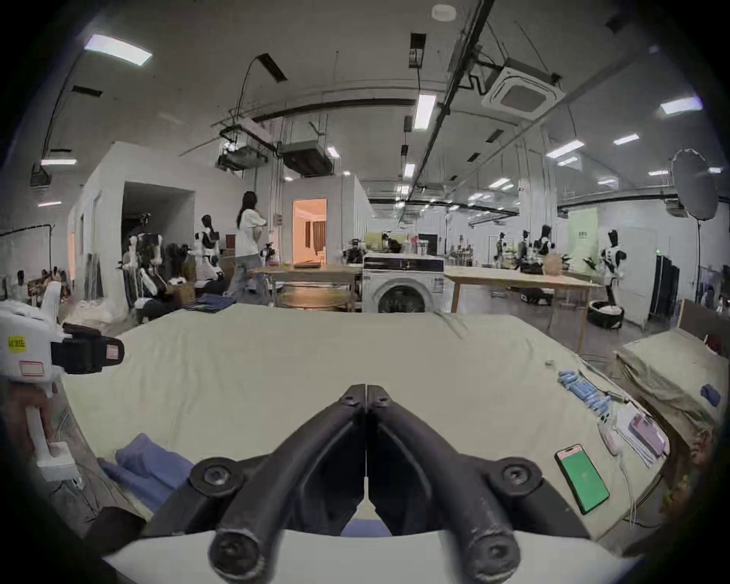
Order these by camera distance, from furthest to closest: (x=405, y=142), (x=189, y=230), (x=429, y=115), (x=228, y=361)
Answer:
(x=405, y=142) > (x=189, y=230) > (x=429, y=115) > (x=228, y=361)

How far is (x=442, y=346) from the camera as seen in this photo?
2.421 ft

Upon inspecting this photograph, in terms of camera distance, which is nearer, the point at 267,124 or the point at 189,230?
the point at 189,230

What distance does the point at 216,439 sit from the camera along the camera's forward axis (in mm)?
292

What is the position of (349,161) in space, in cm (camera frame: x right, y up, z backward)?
(-71.0, 589.5, -857.5)

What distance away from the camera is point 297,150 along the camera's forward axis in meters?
4.503

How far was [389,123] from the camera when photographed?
5890 millimetres

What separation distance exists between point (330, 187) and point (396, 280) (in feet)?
18.784

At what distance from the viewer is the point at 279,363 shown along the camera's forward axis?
609mm

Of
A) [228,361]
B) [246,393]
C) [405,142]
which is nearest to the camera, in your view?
[246,393]

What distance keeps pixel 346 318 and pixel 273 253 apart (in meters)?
3.477

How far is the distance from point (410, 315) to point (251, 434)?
915 mm

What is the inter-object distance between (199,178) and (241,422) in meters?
5.814

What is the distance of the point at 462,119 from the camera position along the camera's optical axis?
16.543 ft

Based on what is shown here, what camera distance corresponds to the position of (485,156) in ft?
23.349

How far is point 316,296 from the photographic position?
210.1 cm

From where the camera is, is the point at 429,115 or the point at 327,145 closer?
the point at 429,115

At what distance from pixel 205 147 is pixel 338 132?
15.190 ft

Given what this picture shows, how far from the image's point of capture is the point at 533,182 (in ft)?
15.221

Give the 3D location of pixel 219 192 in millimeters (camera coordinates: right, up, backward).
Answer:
(-3823, 2612, -4447)

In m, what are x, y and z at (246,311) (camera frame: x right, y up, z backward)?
(-0.660, -0.108, -1.089)

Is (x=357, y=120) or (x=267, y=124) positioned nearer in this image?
(x=267, y=124)

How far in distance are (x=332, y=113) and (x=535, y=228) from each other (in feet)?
23.459
